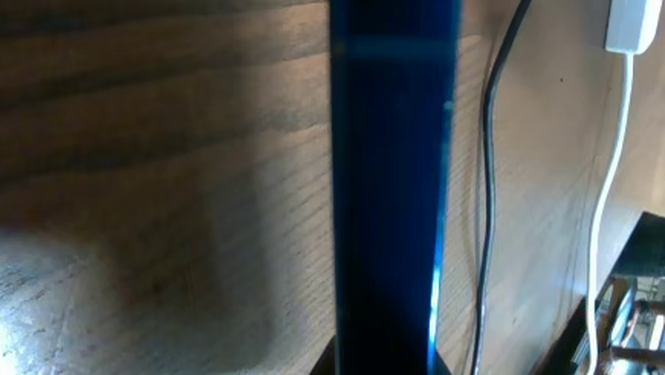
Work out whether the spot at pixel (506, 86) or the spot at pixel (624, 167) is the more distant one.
the spot at pixel (624, 167)
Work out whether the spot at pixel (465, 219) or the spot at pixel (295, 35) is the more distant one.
the spot at pixel (465, 219)
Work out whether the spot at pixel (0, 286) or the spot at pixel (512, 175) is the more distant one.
the spot at pixel (512, 175)
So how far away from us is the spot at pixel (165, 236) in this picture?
123 mm
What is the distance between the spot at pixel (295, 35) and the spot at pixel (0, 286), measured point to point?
88 mm
